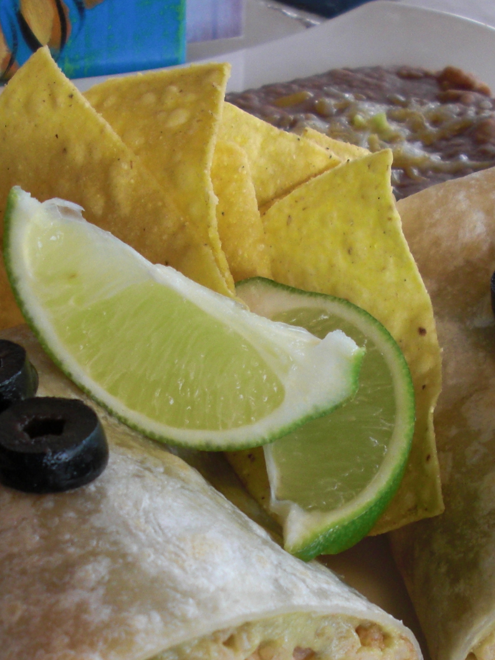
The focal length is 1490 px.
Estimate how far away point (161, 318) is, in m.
0.238
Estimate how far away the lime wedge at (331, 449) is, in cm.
27.2
